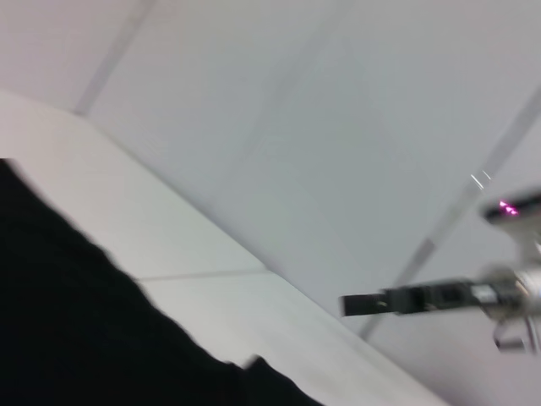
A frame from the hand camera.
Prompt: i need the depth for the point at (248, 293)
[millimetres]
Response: approximately 739 millimetres

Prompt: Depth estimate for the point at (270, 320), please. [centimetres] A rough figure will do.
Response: approximately 69 centimetres

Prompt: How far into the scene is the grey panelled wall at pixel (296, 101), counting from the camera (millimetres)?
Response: approximately 926 millimetres

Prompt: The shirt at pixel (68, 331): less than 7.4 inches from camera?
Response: no

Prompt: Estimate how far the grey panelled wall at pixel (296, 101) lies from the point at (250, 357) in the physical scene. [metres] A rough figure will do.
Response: approximately 0.51 metres

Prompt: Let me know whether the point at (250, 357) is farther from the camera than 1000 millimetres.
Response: no

